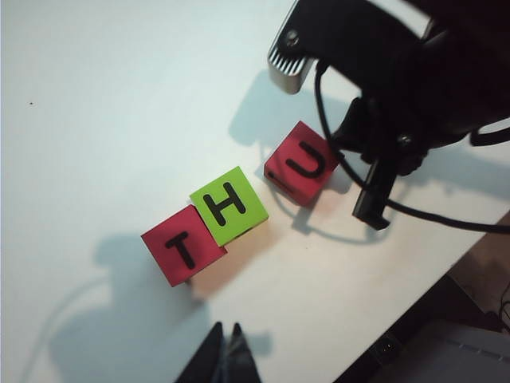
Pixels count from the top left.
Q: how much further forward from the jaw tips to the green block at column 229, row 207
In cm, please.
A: Roughly 20.1 cm ahead of the tips.
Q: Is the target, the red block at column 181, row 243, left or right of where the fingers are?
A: The red block at column 181, row 243? left.
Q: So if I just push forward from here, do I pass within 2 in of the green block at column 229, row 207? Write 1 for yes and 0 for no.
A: 0
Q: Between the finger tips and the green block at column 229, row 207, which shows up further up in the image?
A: The green block at column 229, row 207 is further up in the image.
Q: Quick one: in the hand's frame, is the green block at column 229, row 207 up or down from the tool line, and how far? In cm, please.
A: Shift 8.2 cm down.
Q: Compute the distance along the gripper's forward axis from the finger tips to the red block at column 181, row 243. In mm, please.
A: About 181 mm.
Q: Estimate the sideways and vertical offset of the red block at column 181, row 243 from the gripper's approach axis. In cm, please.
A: Move 6.1 cm left and 10.7 cm down.
